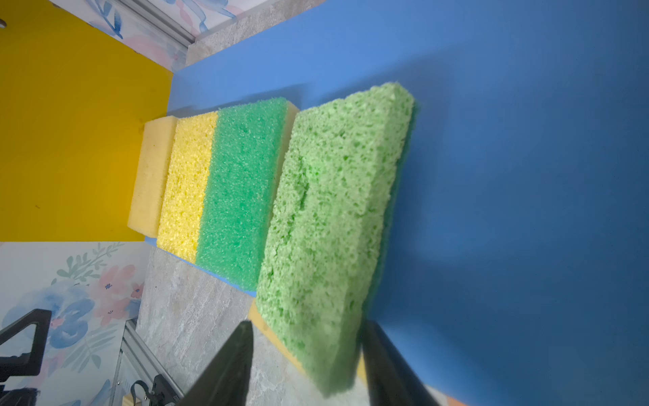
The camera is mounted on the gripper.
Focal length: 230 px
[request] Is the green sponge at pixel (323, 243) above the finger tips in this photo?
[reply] yes
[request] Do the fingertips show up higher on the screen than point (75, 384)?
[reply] yes
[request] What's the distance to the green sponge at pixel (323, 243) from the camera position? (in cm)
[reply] 10.5
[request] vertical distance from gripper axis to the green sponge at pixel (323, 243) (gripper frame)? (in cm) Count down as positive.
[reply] -2.5
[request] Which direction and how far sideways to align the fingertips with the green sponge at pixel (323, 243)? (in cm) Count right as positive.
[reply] 0.9
